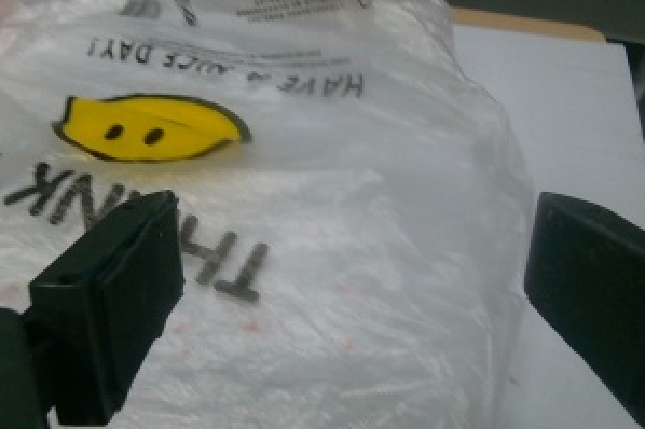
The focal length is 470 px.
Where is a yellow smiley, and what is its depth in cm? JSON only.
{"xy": [145, 126], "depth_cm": 25.9}
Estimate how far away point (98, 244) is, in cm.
7.5
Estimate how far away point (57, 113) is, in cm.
28.0
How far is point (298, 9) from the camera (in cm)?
30.3
